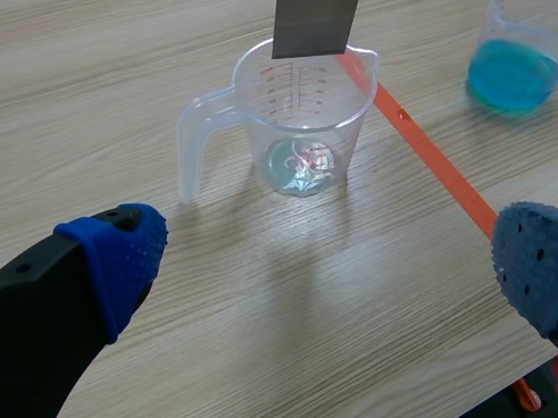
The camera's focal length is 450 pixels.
| the point at column 309, row 155 range from camera (centimetres) | 28.9 |
| viewer distance to the point at column 308, row 17 (centimetres) | 23.3 |
| the point at column 215, row 77 z distance from camera (centimetres) | 41.4 |
| the point at column 418, row 299/the point at column 118, row 52 farther from lens | point at column 118, row 52 |
| the point at column 405, row 101 camera depth (centimetres) | 39.9 |
| the point at column 347, row 101 range from camera (centimetres) | 33.2 |
